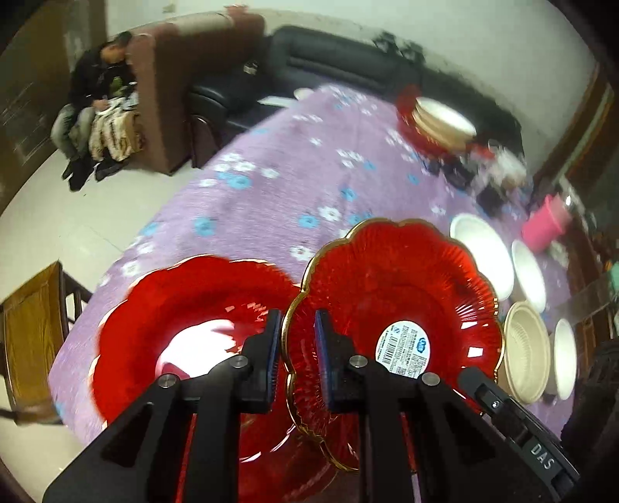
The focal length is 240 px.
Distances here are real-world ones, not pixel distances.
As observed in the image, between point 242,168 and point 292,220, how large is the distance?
102 millimetres

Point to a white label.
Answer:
[403,349]

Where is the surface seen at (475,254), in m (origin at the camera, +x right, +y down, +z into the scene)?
(0.266, 0.000, 0.285)

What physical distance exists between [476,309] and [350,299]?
4.15 inches

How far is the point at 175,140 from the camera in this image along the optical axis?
3.656 feet

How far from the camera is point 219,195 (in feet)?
0.859

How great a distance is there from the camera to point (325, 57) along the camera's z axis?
1.030 metres

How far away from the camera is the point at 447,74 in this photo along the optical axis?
95.8 centimetres

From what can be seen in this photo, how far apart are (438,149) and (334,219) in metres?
0.316

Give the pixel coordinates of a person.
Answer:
[96, 101]

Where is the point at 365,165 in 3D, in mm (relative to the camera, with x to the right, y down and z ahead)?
(109, -141, 355)

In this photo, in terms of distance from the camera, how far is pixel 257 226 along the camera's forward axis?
0.834 feet

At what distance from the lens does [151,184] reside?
3.989 feet

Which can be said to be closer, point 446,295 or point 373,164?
point 446,295

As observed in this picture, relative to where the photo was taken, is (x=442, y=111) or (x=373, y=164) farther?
(x=442, y=111)

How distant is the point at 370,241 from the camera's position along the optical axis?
148 mm

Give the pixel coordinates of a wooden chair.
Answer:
(31, 332)

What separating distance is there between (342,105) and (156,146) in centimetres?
110.7

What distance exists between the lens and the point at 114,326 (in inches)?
5.29

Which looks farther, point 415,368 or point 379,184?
point 379,184
